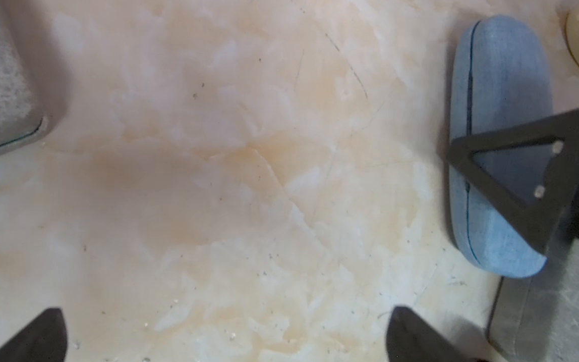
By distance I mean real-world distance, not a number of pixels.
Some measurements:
point (356, 296) / point (551, 51) distance: 27.6 cm
point (353, 170) / point (126, 229) distance: 13.5 cm
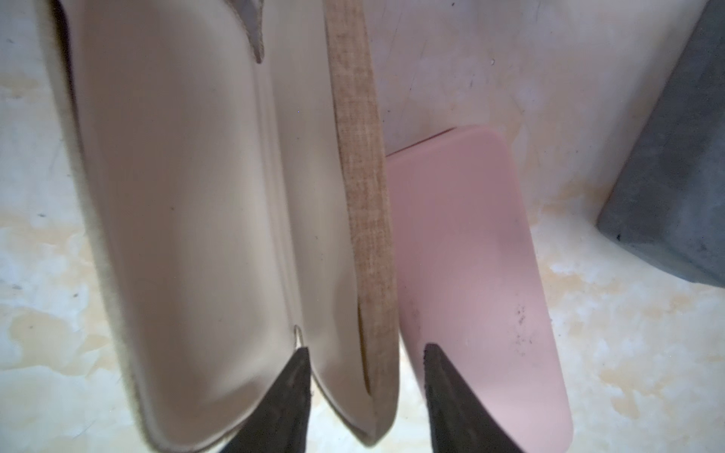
point (440, 328) / point (655, 278) distance: 16.1 cm
point (124, 400) / point (76, 325) distance: 4.1 cm
